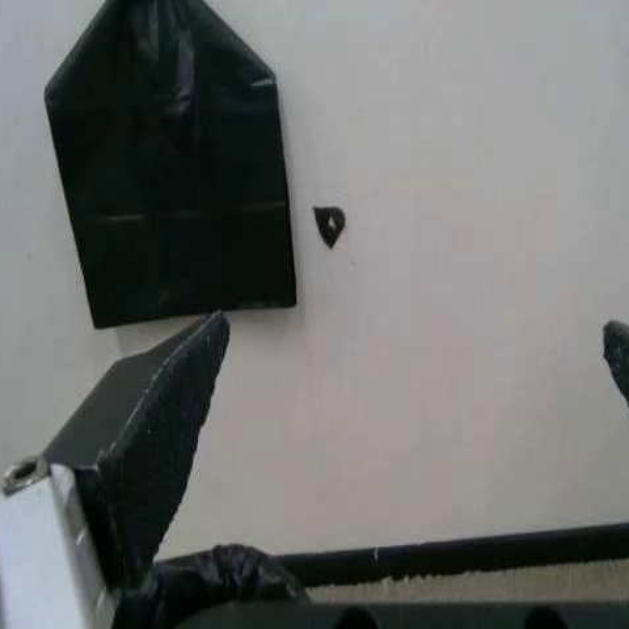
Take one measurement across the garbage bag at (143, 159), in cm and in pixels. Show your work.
True size: about 30.1 cm
Edges: (59, 169), (280, 144)
Size in the image = sqrt((280 - 59)^2 + (169 - 144)^2) = 222 px
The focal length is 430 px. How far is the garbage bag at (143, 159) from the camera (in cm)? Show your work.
Depth = focal length * true size / size in the image = 430 * 30.1 / 222 = 58.3 cm
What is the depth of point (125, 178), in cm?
58.9
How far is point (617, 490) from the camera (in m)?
0.738
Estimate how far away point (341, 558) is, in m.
0.765
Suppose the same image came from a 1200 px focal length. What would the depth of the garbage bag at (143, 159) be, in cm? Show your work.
Depth = focal length * true size / size in the image = 1200 * 30.1 / 222 = 162.7 cm
